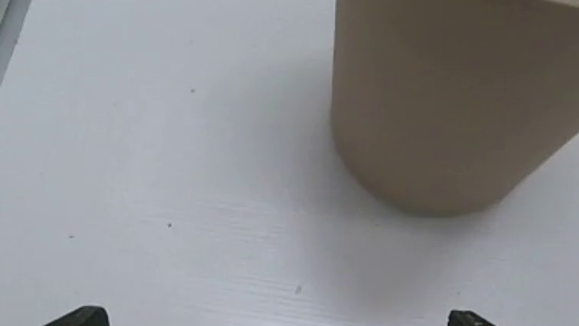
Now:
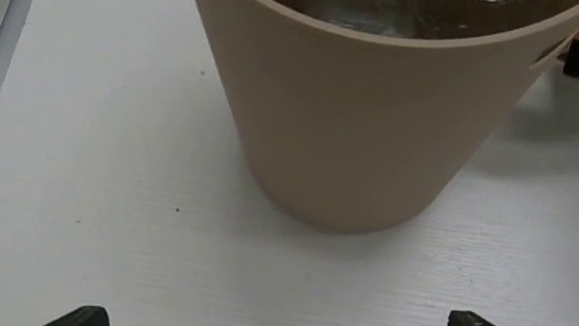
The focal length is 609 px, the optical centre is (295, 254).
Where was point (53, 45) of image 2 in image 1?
[44, 64]
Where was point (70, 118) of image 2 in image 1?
[62, 135]
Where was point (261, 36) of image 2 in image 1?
moved
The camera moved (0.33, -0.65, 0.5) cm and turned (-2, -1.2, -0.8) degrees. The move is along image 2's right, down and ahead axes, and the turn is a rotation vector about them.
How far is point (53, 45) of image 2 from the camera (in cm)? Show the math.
In image 1: (44, 64)
Lens distortion: small
With the camera's turn undone = (44, 64) rotated by (2, 1.2, 0.8) degrees = (59, 39)
Shift in x = 59 − 53 = 6 px, too small to triangulate
Depth by eye ≈ 46.7 cm
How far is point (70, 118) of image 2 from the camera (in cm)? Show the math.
In image 1: (62, 135)
Lens distortion: small
With the camera's turn undone = (62, 135) rotated by (2, 1.2, 0.8) degrees = (77, 111)
Shift in x = 77 − 70 = 7 px, too small to triangulate
Depth by eye ≈ 45.1 cm
